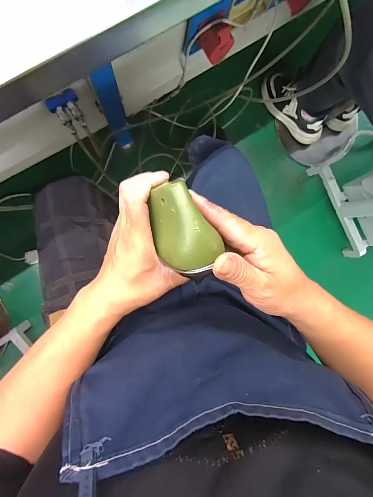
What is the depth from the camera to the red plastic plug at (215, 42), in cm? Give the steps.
Opposite edges: (202, 24), (225, 57)
Physical size across the view ≈ 9.5 cm
Size in the image = sqrt((225 - 202)^2 + (57 - 24)^2) = 40 px
Focal length ≈ 270 px
Depth = focal length * physical size / size in the image = 270 * 9.5 / 40 = 64.1 cm
